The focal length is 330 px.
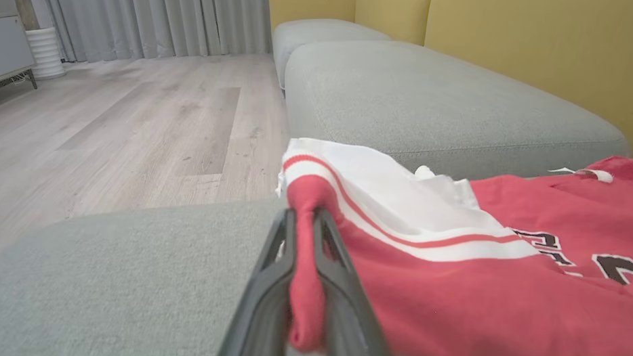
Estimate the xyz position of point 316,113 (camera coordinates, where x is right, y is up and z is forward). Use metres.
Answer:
(0.000, 0.133, 0.687)

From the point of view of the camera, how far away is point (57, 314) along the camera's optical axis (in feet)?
0.66

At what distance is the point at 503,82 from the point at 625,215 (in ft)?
2.03

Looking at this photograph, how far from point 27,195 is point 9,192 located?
0.08 metres

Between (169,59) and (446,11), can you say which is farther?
(169,59)

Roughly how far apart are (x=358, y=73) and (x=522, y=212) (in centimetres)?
63.7

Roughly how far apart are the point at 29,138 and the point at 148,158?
70.2 centimetres

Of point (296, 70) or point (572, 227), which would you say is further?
point (296, 70)

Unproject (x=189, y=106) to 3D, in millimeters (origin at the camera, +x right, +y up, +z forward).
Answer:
(-706, 397, 1820)

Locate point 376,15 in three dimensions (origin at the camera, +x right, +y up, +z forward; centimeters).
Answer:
(35.7, 97.3, 202.8)

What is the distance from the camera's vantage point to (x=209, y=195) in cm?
100.4

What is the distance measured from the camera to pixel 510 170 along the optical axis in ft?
1.74

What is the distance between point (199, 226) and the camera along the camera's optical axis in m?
0.29

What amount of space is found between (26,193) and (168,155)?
1.547ft

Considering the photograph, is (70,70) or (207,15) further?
(207,15)

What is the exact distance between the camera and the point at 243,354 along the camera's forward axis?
0.191 feet

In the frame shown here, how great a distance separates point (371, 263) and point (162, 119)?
1744 millimetres

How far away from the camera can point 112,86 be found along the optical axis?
2215 mm

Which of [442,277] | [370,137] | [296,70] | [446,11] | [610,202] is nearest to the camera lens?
[442,277]

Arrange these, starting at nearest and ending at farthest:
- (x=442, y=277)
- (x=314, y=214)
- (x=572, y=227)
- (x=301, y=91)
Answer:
1. (x=314, y=214)
2. (x=442, y=277)
3. (x=572, y=227)
4. (x=301, y=91)

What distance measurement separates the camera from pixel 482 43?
1.08 m

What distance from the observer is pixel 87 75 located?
257.1cm

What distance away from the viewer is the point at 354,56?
40.95 inches
